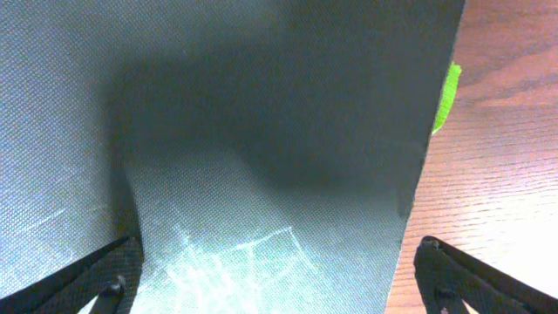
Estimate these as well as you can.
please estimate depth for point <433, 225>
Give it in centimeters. About 22 cm
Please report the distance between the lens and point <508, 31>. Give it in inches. About 7 in
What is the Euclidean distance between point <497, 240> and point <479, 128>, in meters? About 0.10 m
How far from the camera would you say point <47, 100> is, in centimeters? About 9 cm
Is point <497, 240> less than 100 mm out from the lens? No
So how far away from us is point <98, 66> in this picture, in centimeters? About 9 cm
